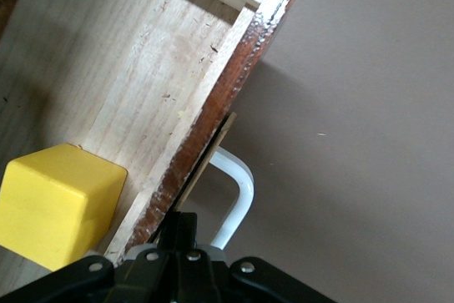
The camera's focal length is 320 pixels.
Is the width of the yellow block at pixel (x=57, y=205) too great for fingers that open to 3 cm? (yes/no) Yes.
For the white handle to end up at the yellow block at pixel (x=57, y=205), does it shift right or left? left
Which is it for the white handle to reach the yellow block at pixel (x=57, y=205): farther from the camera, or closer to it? closer
